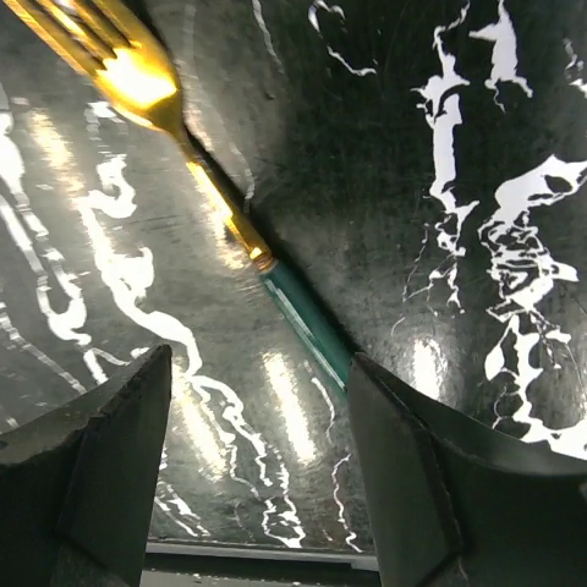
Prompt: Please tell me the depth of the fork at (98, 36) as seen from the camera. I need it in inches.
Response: 5.2 in.

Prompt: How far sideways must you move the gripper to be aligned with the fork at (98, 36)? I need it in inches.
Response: 1.7 in left.

